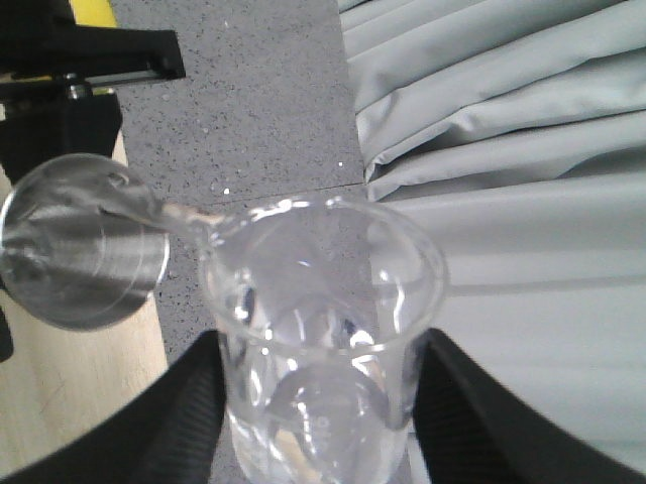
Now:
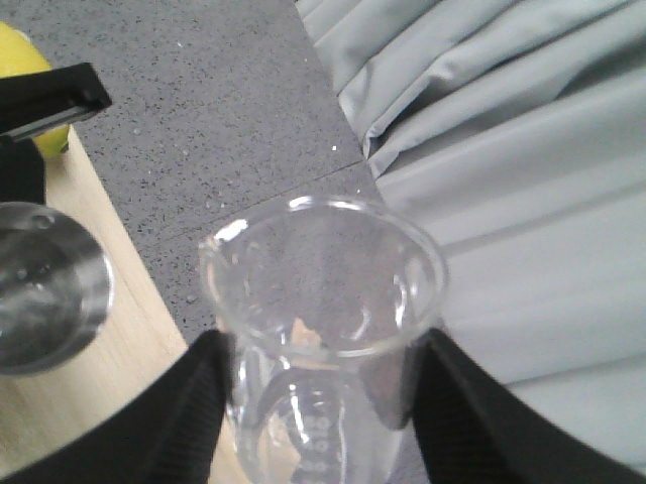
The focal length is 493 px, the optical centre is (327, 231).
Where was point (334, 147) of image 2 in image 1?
[340, 163]
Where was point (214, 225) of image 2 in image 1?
[213, 208]
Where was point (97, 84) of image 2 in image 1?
[177, 54]
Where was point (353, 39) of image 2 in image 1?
[387, 67]
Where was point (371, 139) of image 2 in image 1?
[377, 165]
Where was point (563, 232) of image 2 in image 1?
[532, 301]
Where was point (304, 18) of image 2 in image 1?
[345, 31]
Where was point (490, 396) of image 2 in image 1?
on the gripper
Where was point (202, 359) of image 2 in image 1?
on the gripper
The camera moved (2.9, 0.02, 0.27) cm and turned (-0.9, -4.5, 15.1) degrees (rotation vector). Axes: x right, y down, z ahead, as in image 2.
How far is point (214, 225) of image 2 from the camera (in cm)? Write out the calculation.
Match in image 1: (213, 208)
Lens distortion: small
With the camera's turn undone = (213, 208) rotated by (0.9, 4.5, -15.1) degrees = (250, 226)
Shift in x = 250 - 214 = 36 px
Pixels from centre = 250 - 327 = -77 px
Depth = (focal length * move right - pixels from centre * move ahead) / shift = (493 * 2.9 - (-77) * 0.27) / 36 = (1429.7 - (-20.79)) / 36 = 1450.49 / 36 = 40.3 cm
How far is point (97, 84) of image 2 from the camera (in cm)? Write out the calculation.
Match in image 1: (177, 54)
Lens distortion: small
With the camera's turn undone = (177, 54) rotated by (0.9, 4.5, -15.1) degrees = (177, 89)
Shift in x = 177 - 97 = 80 px
Pixels from centre = 177 - 327 = -150 px
Depth = (focal length * move right - pixels from centre * move ahead) / shift = (493 * 2.9 - (-150) * 0.27) / 80 = (1429.7 - (-40.5)) / 80 = 1470.2 / 80 = 18.4 cm
